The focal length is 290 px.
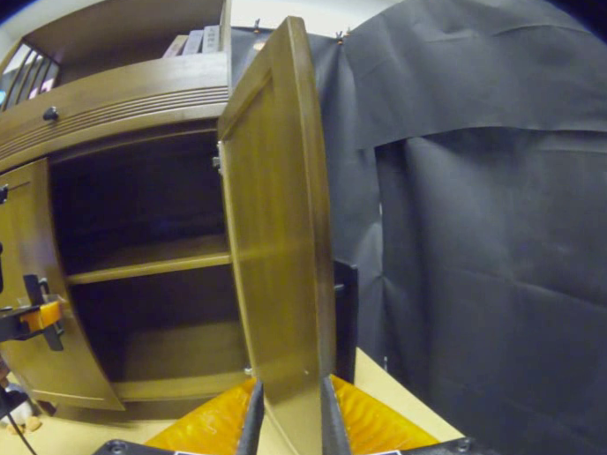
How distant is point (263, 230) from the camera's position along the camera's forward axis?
21.1cm

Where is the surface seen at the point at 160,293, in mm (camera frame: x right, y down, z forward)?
(-388, 190, 674)

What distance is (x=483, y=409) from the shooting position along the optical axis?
1.624ft

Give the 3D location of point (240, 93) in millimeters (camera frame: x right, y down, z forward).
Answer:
(-53, -137, 222)

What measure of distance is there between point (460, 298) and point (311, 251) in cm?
66.2

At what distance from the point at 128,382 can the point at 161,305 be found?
0.28 m

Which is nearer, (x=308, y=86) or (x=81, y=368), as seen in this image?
(x=308, y=86)

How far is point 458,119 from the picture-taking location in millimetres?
580

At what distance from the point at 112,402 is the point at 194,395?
0.604 ft

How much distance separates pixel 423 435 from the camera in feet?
0.22

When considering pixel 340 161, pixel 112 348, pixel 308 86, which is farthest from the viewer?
pixel 340 161

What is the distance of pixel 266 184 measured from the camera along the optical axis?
0.616 feet

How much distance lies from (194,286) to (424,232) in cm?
65.5

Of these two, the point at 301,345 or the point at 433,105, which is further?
the point at 433,105

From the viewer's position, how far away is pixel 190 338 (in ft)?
2.06

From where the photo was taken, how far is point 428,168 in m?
0.69

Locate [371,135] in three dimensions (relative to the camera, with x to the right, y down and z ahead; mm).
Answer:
(246, -384, 956)

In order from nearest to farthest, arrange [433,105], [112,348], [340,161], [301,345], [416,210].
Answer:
[301,345] → [112,348] → [433,105] → [416,210] → [340,161]

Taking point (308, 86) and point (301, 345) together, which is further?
point (301, 345)

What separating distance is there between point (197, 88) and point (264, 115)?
26.4 cm

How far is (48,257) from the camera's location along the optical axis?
0.30 meters

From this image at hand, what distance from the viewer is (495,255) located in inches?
20.97

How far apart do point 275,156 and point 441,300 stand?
0.71m
